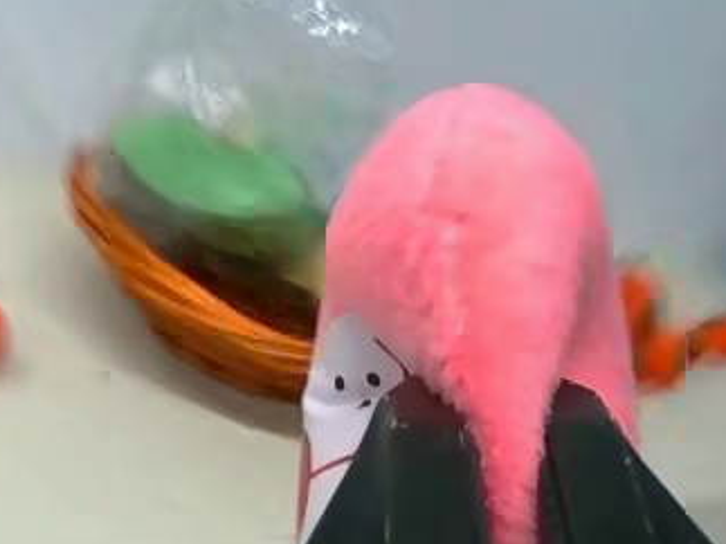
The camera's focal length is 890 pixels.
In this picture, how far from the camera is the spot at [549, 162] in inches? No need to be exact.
Approx. 4 in.
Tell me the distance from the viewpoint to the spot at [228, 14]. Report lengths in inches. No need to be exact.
Approx. 17 in.
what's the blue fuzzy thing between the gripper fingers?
The fuzzy thing between the fingers is pink, not blue, and looks like a soft plush item.
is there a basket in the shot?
Yes, there is.
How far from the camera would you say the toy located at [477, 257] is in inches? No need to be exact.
Approx. 3 in.
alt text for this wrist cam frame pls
Dark gripper fingers at a fuzzy pink item with a small cartoon face on a white patch, in front of a blurry woven basket.
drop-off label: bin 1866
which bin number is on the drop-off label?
Bin 1866
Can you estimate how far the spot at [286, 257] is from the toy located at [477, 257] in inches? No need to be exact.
Approx. 16 in.
